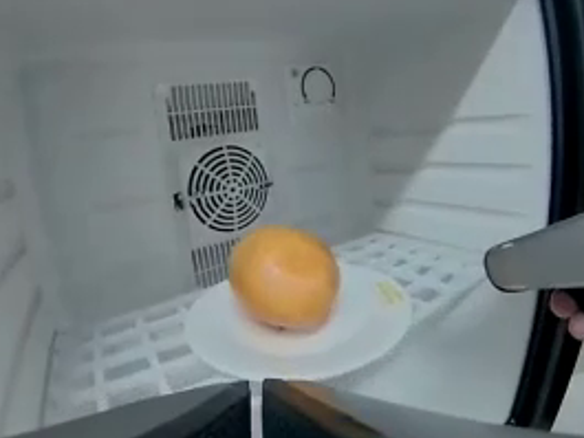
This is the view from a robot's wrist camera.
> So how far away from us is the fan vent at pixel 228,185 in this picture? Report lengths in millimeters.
300 mm.
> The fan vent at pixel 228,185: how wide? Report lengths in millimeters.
76 mm.
